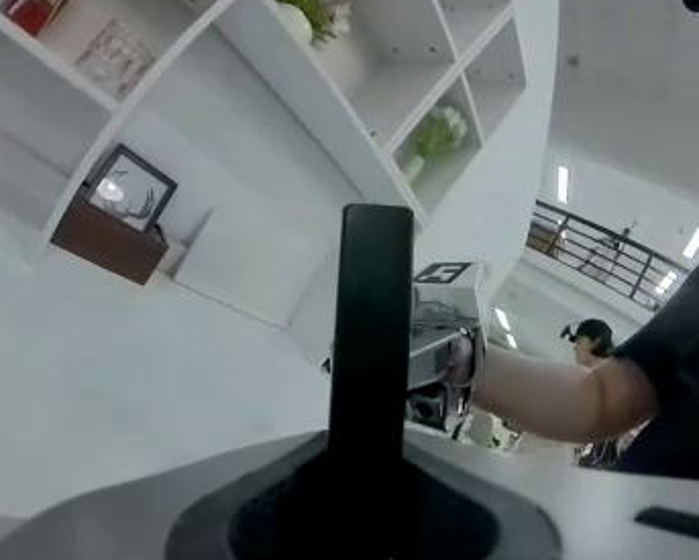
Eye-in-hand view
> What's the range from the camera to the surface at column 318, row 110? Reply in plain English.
Approximately 60.4 cm.
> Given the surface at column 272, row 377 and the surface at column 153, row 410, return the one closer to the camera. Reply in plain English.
Should be the surface at column 153, row 410.
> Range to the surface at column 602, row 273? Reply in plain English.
That's 375.9 cm.
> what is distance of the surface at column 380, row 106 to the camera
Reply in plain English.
Maybe 68.9 cm.
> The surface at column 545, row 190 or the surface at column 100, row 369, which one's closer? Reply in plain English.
The surface at column 100, row 369, by the look of it.
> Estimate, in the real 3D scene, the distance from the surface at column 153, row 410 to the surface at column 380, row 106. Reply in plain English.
They're about 75.4 cm apart.
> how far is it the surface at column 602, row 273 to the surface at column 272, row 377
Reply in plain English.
~495.7 cm
